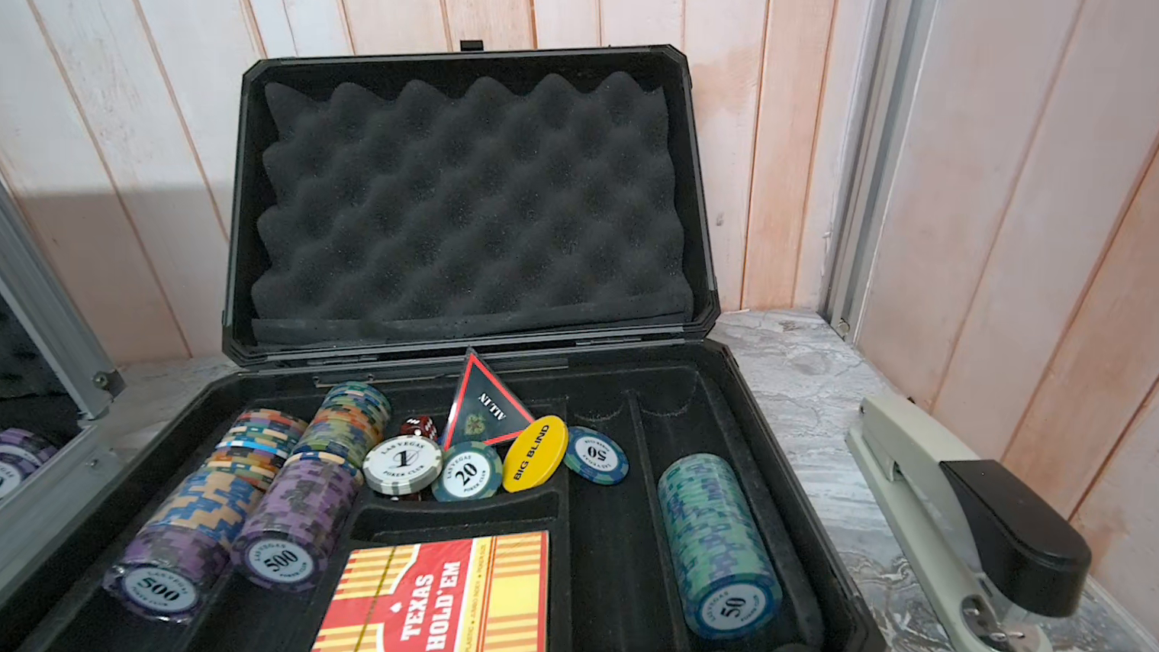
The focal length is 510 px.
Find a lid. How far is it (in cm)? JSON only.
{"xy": [472, 198], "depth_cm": 38.5}
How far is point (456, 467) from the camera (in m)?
0.30
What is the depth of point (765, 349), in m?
0.44
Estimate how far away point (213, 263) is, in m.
0.47
